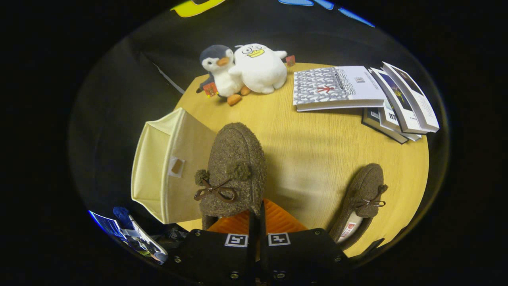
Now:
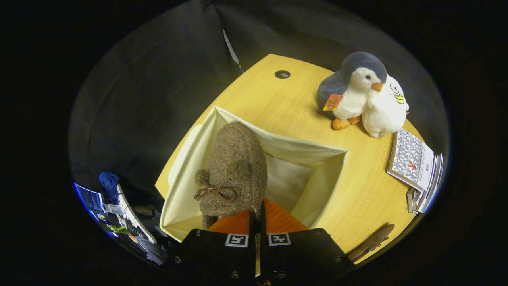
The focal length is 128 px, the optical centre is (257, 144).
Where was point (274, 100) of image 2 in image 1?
[195, 108]
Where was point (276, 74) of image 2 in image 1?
[197, 90]
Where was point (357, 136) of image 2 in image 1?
[253, 100]
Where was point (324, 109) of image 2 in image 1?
[210, 97]
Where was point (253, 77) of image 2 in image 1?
[184, 99]
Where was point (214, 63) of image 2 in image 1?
[163, 99]
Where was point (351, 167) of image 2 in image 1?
[252, 123]
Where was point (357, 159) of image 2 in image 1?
[257, 115]
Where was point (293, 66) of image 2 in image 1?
hidden
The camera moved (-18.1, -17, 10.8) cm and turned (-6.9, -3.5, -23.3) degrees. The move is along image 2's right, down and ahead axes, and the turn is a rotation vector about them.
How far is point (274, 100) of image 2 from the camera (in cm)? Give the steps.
Match in image 1: (195, 108)
Lens distortion: too large to triangulate
Depth ≈ 35.0 cm
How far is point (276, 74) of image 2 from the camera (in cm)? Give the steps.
Match in image 1: (197, 90)
Lens distortion: too large to triangulate
Depth ≈ 40.5 cm
